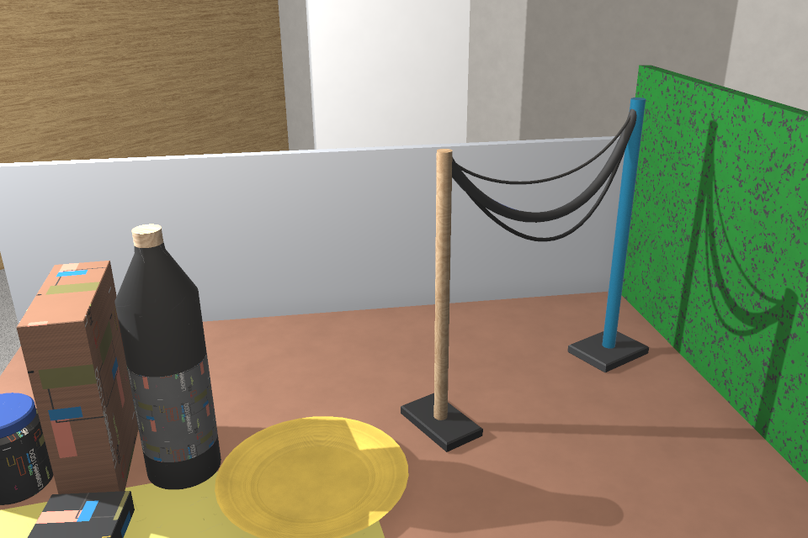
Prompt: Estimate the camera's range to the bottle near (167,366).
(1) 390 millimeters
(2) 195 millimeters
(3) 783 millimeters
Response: 3

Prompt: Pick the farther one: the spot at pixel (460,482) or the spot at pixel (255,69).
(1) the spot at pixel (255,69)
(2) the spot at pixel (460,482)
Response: 1

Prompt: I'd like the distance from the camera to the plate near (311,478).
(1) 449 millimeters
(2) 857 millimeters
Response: 2

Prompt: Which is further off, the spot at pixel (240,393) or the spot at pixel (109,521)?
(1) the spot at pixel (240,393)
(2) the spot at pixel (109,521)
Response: 1

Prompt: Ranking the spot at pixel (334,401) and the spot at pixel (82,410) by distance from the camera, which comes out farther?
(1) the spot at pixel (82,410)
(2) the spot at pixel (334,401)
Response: 2

